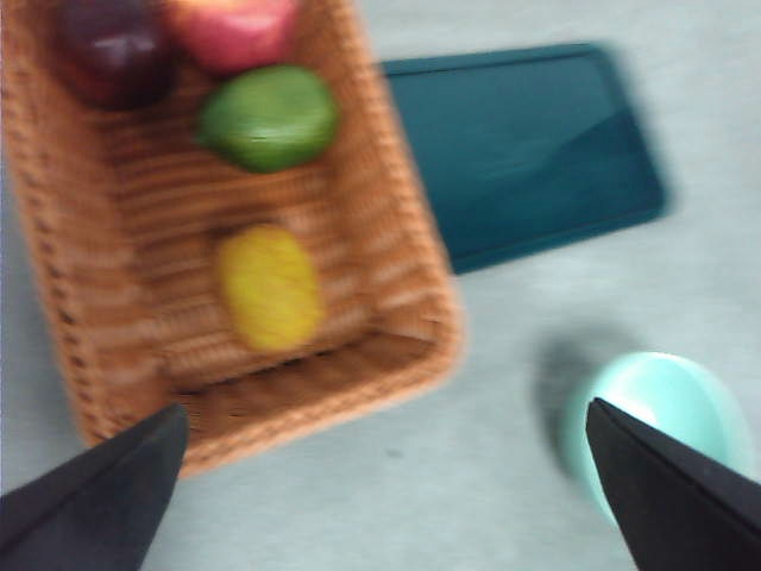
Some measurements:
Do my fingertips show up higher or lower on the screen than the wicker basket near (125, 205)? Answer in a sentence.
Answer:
The fingertips are lower in the picture.
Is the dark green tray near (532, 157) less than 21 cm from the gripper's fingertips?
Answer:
no
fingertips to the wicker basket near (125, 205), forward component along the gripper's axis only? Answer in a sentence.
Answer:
Counting only the direction the gripper points, the wicker basket near (125, 205) is ahead of the jaw tips by 0.203 m.
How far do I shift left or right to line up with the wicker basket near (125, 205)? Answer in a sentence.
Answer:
Measured sideways from the fingers, the position of the wicker basket near (125, 205) is 0.153 m to the left.
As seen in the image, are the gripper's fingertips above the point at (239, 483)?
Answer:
Yes.
